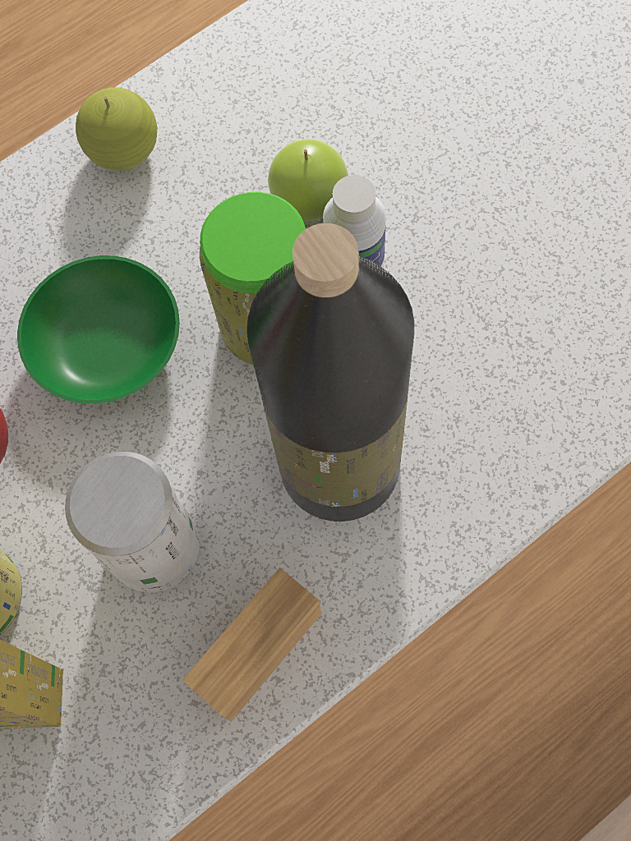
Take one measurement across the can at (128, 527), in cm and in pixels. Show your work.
Physical size ≈ 6.3 cm
Endpoints: (97, 559), (171, 485)
Size in the image = √((171 − 97)² + (559 − 485)²) = 105 px
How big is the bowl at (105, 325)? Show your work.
Physical size ≈ 12.1 cm
Endpoints: (25, 366), (172, 292)
Size in the image = √((172 − 25)² + (366 − 292)²) = 165 px
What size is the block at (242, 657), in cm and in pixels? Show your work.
Physical size ≈ 9.4 cm
Endpoints: (206, 701), (302, 587)
Size in the image = √((302 − 206)² + (701 − 587)²) = 149 px
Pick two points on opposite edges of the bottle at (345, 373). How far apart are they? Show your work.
Physical size ≈ 8.7 cm
Endpoints: (253, 364), (408, 380)
Size in the image = √((408 − 253)² + (380 − 364)²) = 156 px
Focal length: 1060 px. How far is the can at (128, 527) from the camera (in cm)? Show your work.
Depth = focal length × physical size ÷ size in the image = 1060 × 6.3 ÷ 105 = 63.6 cm
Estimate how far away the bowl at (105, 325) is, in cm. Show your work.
Depth = focal length × physical size ÷ size in the image = 1060 × 12.1 ÷ 165 = 77.7 cm
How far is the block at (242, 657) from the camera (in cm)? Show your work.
Depth = focal length × physical size ÷ size in the image = 1060 × 9.4 ÷ 149 = 66.9 cm
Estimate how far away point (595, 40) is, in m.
0.89
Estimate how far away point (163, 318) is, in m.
0.80
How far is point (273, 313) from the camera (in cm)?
52.6
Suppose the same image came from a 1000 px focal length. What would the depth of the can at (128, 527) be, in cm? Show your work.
Depth = focal length × physical size ÷ size in the image = 1000 × 6.3 ÷ 105 = 60.0 cm
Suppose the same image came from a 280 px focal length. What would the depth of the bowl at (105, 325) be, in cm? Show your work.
Depth = focal length × physical size ÷ size in the image = 280 × 12.1 ÷ 165 = 20.5 cm
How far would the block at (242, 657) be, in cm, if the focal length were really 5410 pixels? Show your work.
Depth = focal length × physical size ÷ size in the image = 5410 × 9.4 ÷ 149 = 341.3 cm
